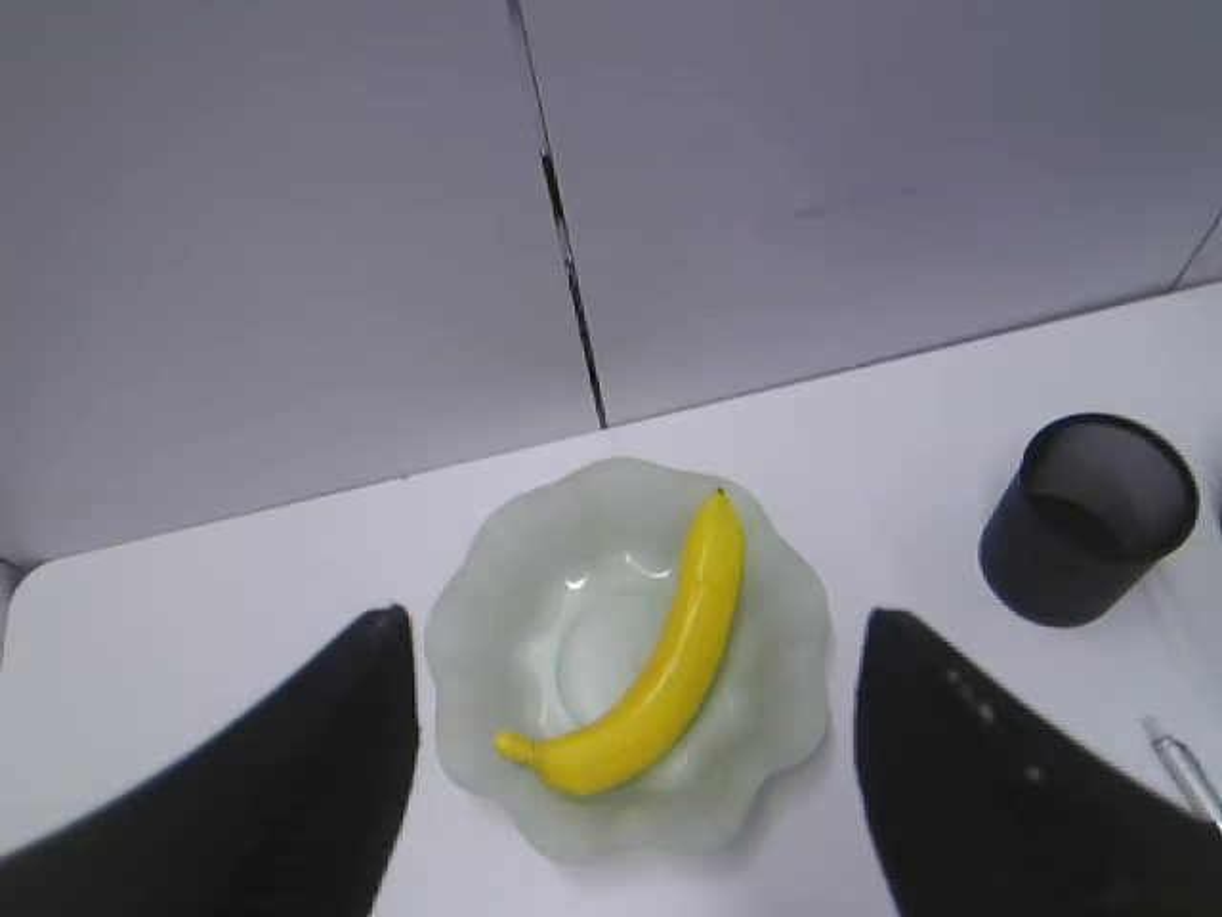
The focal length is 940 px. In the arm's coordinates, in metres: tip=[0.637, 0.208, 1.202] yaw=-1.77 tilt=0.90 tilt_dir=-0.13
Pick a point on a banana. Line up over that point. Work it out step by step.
Banana: at (659, 669)
Where the gripper would land: (682, 904)
Offset right in the image ≈ -0.009 m
Offset up in the image ≈ 0.110 m
Image right, in the arm's axes = (cos(yaw), sin(yaw)) = (cos(-1.77), sin(-1.77)) = (-0.198, -0.980)
Image up, in the arm's axes = (-sin(yaw), cos(yaw)) = (0.980, -0.198)
Move = offset right · image right + offset up · image up = -0.009 · (-0.198, -0.980) + 0.110 · (0.980, -0.198) = (0.110, -0.013) m
New position = tip + move = (0.637, 0.208) + (0.110, -0.013) = (0.747, 0.195) m
Length of the move = √(0.110² + (-0.013)²) = 0.111 m
Lined up before moving (within 0.02 m)? 0.111 ≥ 0.02, so no
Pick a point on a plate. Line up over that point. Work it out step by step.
Plate: at (774, 717)
Where the gripper would land: (682, 904)
Offset right in the image ≈ 0.051 m
Offset up in the image ≈ 0.086 m
Image right, in the arm's axes = (cos(yaw), sin(yaw)) = (cos(-1.77), sin(-1.77)) = (-0.198, -0.980)
Image up, in the arm's axes = (-sin(yaw), cos(yaw)) = (0.980, -0.198)
Move = offset right · image right + offset up · image up = 0.051 · (-0.198, -0.980) + 0.086 · (0.980, -0.198) = (0.074, -0.067) m
New position = tip + move = (0.637, 0.208) + (0.074, -0.067) = (0.711, 0.141) m
Length of the move = √(0.074² + (-0.067)²) = 0.100 m
Lined up before moving (within 0.02 m)? 0.100 ≥ 0.02, so no
